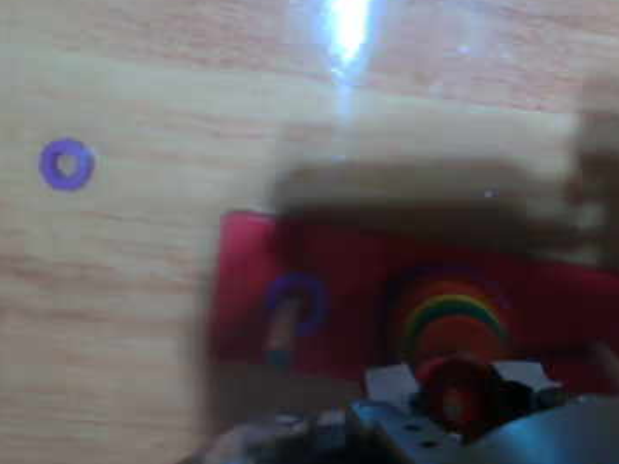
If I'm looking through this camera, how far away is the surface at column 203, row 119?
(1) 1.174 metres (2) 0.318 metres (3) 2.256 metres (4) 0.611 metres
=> 2
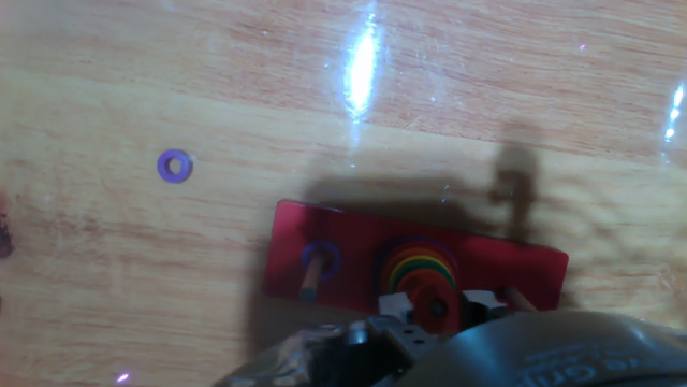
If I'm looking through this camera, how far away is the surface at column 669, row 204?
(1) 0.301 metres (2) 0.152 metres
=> 1
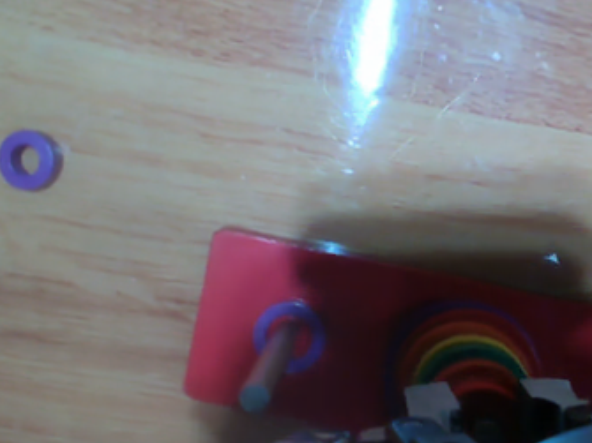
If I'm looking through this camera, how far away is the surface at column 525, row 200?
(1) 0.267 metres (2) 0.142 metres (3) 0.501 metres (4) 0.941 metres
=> 1
